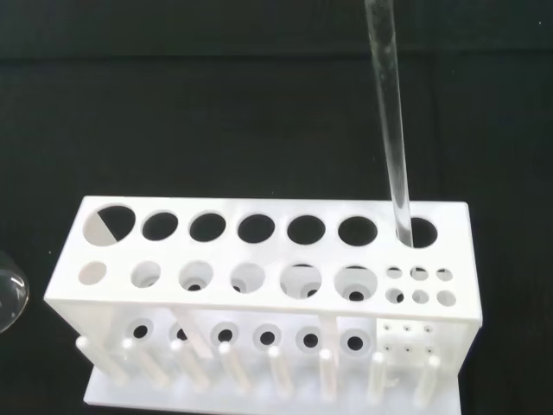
Of the pair the rod at (389,121) and the point at (302,124), the one farther out is the point at (302,124).
The camera sees the point at (412,92) at a depth of 47 centimetres.
Relative to the camera, the point at (23,352) sits at a depth of 36 centimetres.
Depth comparison of the point at (135,386) and the point at (431,66): the farther is the point at (431,66).
Of the two, the point at (435,251) and the point at (22,98), the farther is the point at (22,98).
